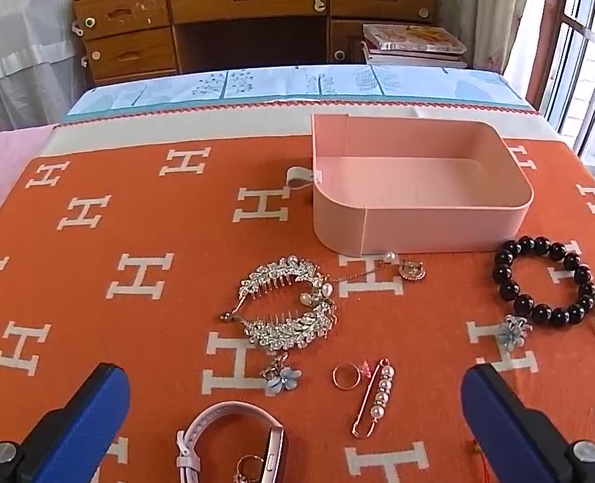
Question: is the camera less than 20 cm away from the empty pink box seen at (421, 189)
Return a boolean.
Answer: False

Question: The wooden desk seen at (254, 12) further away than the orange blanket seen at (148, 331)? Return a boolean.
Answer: True

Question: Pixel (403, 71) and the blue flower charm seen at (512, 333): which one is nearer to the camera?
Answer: The blue flower charm seen at (512, 333)

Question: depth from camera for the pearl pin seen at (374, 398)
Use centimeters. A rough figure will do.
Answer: 22 cm

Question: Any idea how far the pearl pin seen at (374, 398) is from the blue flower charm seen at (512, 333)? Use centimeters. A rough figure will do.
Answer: 10 cm

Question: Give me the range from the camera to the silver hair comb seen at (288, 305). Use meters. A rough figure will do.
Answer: 0.27 m

